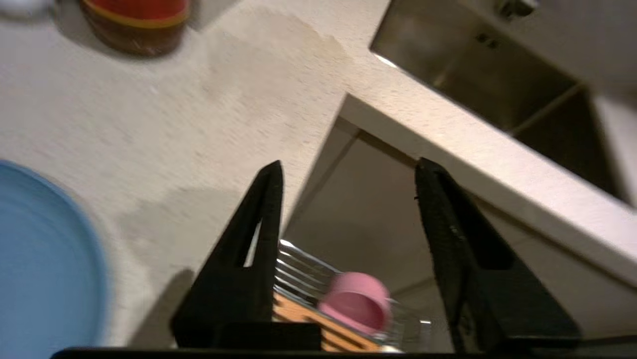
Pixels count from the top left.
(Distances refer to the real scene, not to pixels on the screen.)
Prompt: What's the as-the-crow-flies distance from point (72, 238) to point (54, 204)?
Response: 1.0 in

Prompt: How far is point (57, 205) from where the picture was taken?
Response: 8.3 in

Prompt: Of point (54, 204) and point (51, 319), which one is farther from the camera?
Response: Point (54, 204)

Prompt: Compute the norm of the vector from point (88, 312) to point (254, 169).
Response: 6.1 in

